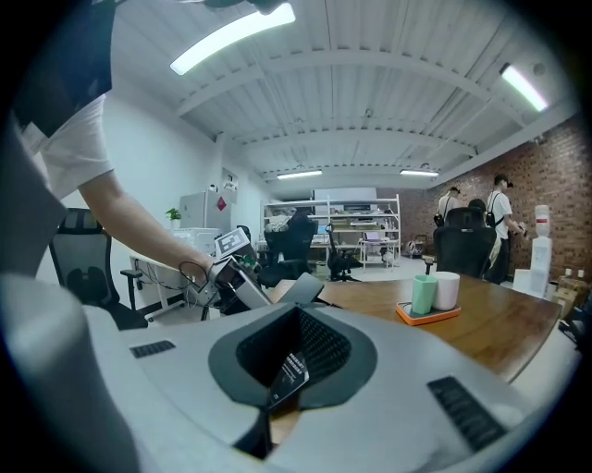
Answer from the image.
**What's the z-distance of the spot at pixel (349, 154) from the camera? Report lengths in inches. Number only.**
117.4

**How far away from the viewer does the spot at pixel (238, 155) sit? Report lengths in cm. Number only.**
250.5

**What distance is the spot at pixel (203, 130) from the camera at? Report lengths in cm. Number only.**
178.2

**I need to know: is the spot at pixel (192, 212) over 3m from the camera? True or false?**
false

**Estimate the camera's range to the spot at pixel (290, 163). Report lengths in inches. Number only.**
137.9

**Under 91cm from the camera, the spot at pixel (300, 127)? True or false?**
false

